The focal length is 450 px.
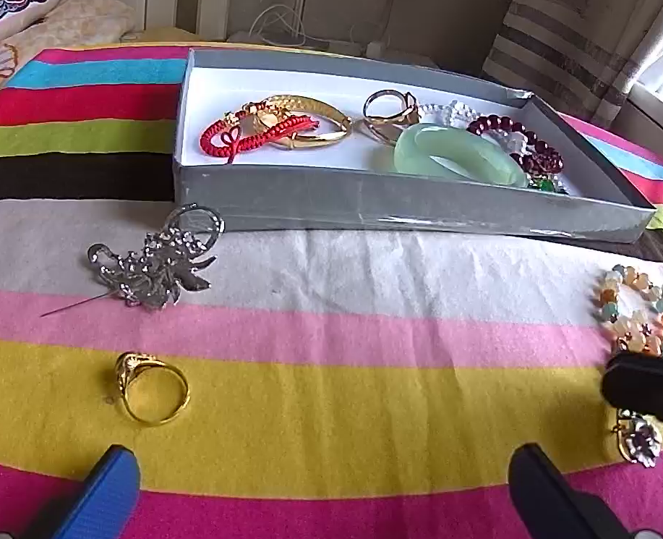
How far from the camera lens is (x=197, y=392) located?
5.12 inches

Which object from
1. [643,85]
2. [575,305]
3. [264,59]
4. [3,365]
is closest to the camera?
[3,365]

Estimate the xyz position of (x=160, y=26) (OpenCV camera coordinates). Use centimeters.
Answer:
(-41.5, -61.9, 93.5)

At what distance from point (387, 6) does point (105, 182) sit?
104.1cm

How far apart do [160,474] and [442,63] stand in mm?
1224

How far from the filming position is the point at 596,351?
0.580ft

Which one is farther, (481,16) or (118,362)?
(481,16)

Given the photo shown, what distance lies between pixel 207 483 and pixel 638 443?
0.159 metres

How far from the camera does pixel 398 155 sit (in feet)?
0.768

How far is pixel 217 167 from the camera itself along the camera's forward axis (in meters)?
0.160

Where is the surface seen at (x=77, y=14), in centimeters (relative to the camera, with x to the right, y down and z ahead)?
(-53.7, -57.4, 73.3)

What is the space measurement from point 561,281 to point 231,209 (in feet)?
0.538

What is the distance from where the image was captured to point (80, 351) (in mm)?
132

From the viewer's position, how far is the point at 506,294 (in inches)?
7.53

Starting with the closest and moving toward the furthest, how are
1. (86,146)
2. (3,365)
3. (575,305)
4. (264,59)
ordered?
(3,365) < (575,305) < (86,146) < (264,59)

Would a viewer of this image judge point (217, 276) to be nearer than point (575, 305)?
Yes

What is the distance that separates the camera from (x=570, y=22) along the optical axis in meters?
0.703

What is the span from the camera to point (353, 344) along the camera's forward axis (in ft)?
0.509

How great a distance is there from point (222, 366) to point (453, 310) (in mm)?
95

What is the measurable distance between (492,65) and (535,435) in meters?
0.905

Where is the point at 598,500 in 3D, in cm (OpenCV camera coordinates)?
(5.8, 4.7, 7.3)

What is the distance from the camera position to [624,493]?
0.126m

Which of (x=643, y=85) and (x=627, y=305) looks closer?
(x=627, y=305)
